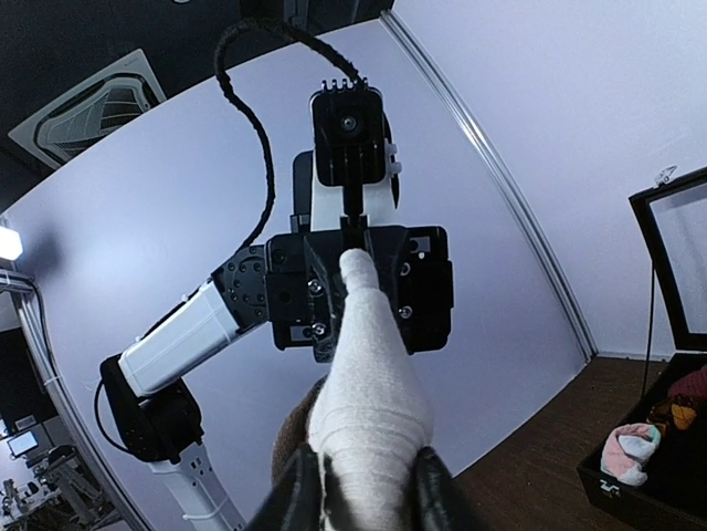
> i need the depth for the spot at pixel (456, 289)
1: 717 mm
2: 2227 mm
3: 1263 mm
1
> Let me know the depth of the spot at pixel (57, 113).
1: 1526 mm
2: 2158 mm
1
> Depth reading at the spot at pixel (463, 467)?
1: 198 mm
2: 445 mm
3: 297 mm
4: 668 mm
4
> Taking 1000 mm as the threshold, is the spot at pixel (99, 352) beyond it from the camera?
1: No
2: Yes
1
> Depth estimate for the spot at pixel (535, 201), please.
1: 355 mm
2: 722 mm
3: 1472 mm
2
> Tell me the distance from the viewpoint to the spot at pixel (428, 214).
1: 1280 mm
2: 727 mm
2
